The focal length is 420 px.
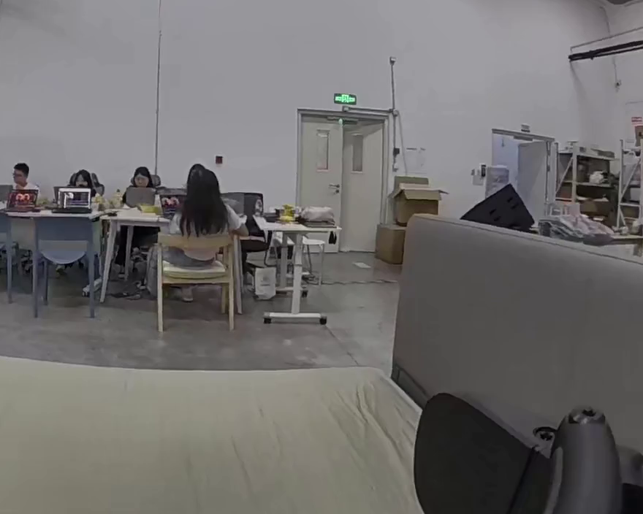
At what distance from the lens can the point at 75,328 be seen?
2.574 metres

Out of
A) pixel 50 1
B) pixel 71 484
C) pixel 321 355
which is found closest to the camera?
pixel 71 484

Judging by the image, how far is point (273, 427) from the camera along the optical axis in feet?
3.331

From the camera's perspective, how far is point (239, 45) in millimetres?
5561

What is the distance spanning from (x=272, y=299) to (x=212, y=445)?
10.186ft

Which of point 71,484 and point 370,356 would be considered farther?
point 370,356

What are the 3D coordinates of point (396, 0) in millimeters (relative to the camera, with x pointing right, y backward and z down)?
(1550, -6212, -4170)

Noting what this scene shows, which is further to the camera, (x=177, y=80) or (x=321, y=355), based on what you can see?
(x=177, y=80)

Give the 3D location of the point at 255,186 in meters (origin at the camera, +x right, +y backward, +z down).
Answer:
(-0.953, -6.014, -1.032)

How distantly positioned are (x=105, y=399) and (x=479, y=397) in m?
0.952

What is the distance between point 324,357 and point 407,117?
5.051 m

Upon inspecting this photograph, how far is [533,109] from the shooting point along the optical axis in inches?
294.71

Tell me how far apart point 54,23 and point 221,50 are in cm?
263.6

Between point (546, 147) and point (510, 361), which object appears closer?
point (510, 361)

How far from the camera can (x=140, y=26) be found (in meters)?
5.026

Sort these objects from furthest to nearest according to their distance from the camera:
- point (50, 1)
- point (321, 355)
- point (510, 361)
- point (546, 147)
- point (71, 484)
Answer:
point (546, 147) → point (50, 1) → point (321, 355) → point (510, 361) → point (71, 484)

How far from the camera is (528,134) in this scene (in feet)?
24.647

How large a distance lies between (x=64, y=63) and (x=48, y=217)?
3700 millimetres

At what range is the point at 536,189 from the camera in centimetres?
811.3

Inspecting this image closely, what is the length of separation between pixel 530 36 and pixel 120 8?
25.062 feet

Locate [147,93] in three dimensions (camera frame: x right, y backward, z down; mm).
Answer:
(-2392, -5250, -2358)

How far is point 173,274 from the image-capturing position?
2.855 metres

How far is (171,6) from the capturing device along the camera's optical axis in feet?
16.795
